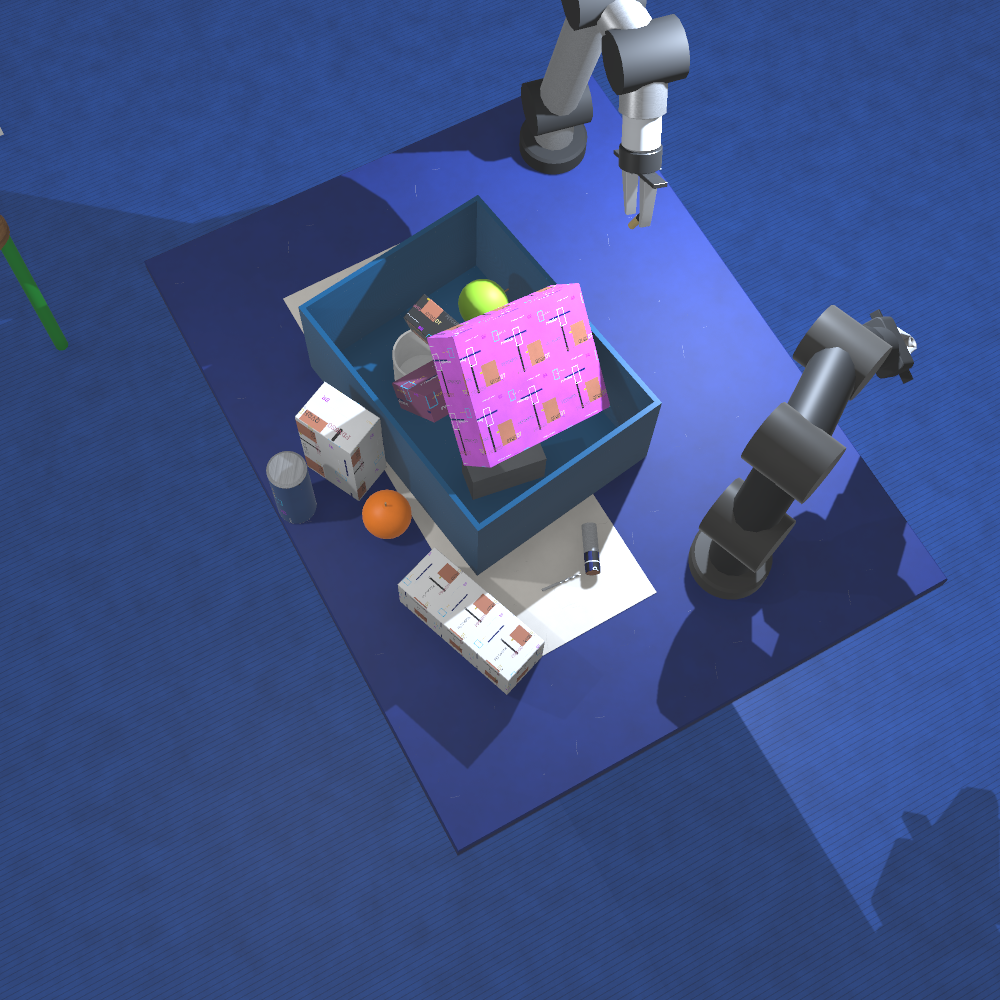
- Between the box at x=519, y=374 and the can at x=291, y=487, how far is it in m? Format: JSON
- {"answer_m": 0.33}
- Can you estimate how wide the can actually is in m? Format: JSON
- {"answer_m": 0.05}
- Estimate the distance between the camera and the box at x=519, y=374. [m] Format: JSON
- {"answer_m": 1.79}
